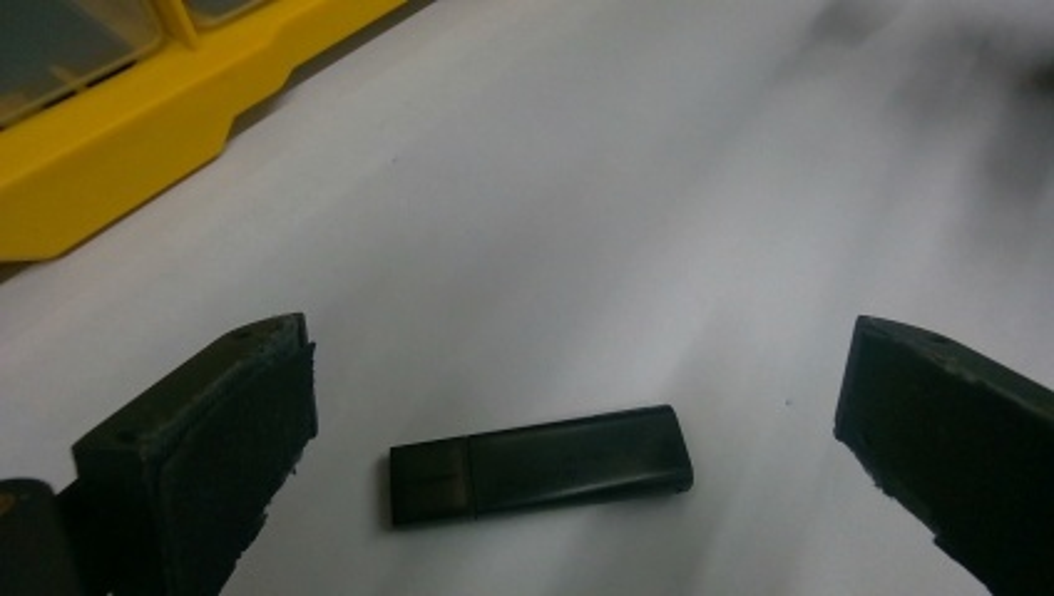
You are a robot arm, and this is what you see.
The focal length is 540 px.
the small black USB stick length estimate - 6.1 cm
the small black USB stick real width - 1.6 cm
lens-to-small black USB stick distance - 11.0 cm
